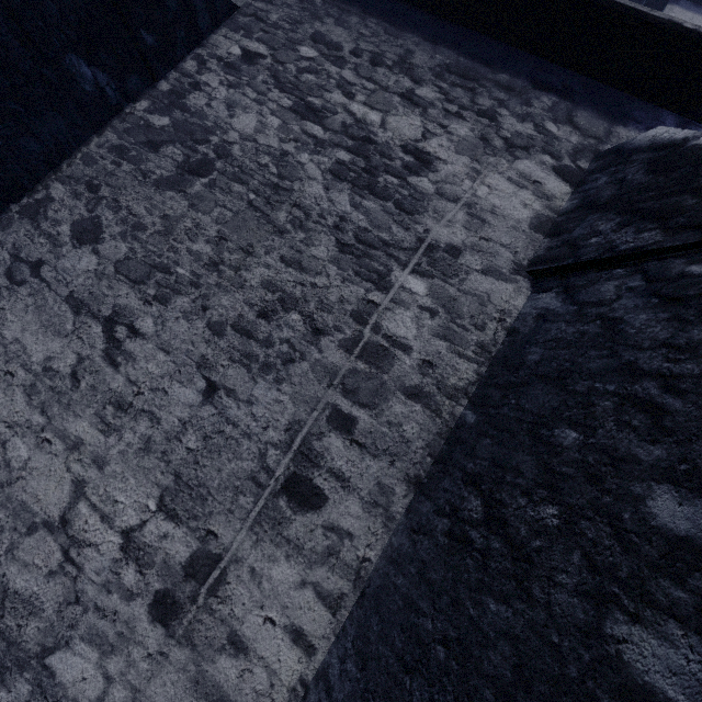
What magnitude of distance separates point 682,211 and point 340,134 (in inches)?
95.7

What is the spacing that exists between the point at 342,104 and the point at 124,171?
1.93m

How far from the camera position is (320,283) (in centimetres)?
257

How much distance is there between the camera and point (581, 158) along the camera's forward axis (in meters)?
2.89

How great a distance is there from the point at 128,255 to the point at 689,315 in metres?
3.42

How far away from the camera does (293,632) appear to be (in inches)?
76.4

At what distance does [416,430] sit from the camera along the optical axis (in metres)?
2.25

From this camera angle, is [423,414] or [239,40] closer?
[423,414]

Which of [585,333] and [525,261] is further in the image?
[525,261]

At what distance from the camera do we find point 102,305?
8.31 feet

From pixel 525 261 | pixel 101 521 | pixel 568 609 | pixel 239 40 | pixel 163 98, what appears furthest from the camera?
pixel 239 40

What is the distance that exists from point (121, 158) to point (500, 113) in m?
3.25

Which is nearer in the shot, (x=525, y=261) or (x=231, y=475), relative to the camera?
(x=231, y=475)

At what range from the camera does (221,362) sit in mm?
2398

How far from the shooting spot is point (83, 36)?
2.60m

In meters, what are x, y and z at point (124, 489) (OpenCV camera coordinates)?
(-1.40, 0.86, 2.16)

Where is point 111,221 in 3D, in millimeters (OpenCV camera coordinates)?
(-1875, -1017, 2746)

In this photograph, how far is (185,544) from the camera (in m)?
2.07

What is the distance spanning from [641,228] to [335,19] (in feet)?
11.2

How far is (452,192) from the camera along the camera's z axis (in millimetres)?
2799

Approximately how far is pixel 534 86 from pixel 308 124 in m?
2.05

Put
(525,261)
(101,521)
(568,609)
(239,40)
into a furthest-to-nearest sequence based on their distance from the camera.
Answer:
(239,40) > (525,261) > (101,521) > (568,609)

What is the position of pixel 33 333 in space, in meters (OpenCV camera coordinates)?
(-2.24, -0.12, 2.47)
